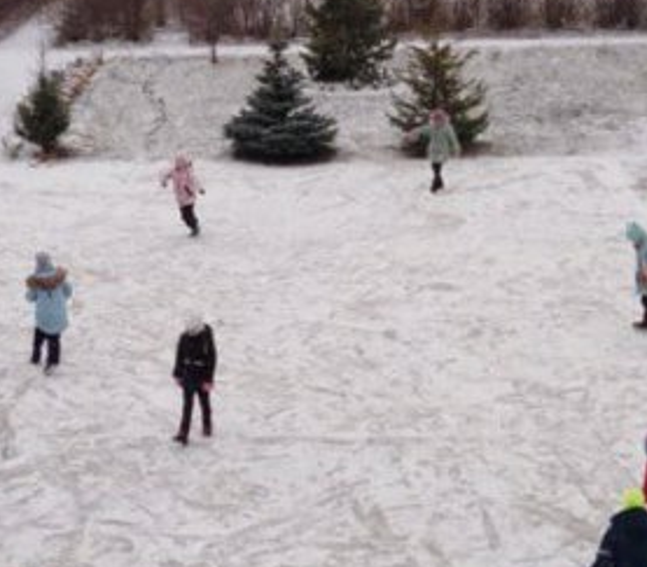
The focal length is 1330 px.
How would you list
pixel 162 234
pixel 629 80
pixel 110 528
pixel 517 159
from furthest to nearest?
pixel 629 80, pixel 517 159, pixel 162 234, pixel 110 528

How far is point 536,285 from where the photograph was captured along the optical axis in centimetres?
1503

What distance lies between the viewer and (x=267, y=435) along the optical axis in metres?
11.7

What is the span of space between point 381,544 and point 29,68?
20331mm

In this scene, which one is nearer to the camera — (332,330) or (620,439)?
(620,439)

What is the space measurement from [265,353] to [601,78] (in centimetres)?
1474

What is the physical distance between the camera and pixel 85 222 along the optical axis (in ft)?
58.3

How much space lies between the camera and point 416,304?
1459 cm

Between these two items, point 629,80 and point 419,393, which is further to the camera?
point 629,80

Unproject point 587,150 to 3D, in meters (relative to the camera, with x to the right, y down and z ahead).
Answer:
(4.26, -2.16, 21.52)

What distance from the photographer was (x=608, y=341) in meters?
13.4

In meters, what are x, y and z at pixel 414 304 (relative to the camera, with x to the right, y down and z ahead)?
(0.99, 0.22, 14.60)

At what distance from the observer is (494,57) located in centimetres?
2774

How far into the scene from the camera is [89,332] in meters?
14.0

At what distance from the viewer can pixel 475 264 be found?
51.7 ft

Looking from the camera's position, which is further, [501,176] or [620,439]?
[501,176]

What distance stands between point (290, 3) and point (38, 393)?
2125 centimetres

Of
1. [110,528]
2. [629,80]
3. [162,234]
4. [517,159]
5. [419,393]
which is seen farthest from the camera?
[629,80]

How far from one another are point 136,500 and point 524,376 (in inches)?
160

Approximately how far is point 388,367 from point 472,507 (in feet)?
8.97

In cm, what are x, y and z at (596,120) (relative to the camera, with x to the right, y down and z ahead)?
(477, -286, 2323)

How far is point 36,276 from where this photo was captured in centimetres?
1271

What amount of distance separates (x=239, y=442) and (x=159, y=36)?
69.3ft
